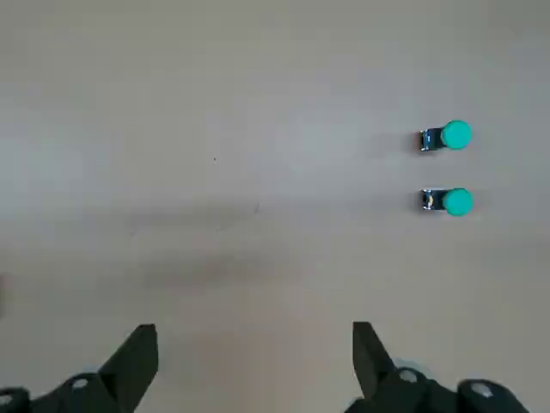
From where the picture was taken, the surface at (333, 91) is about 0.494 meters away.
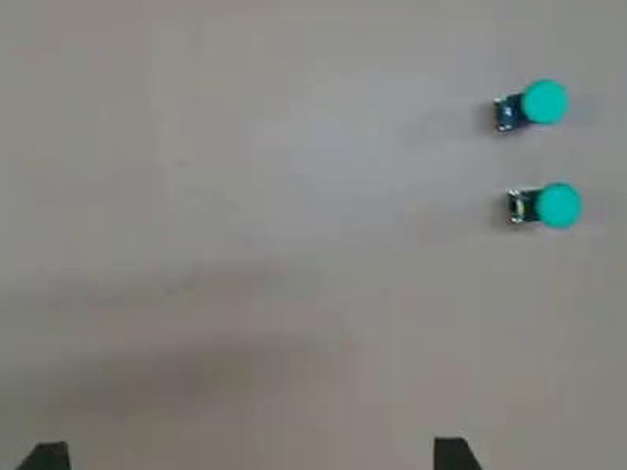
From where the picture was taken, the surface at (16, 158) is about 0.587 meters away.
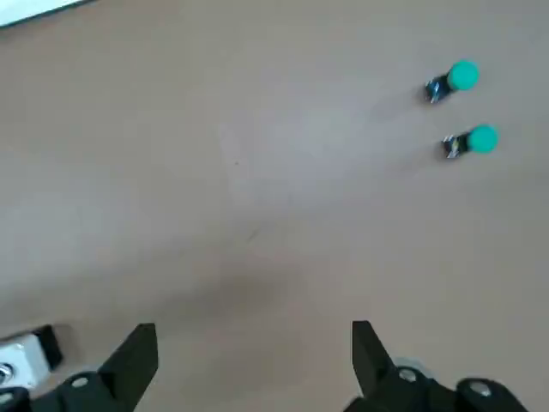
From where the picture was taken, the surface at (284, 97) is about 0.512 meters away.
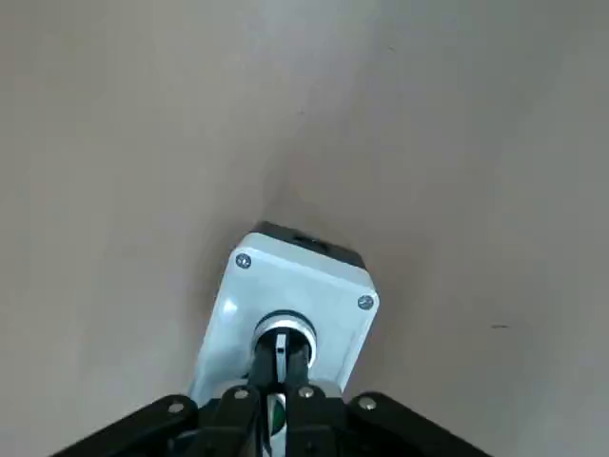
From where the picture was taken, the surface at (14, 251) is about 0.232 meters away.
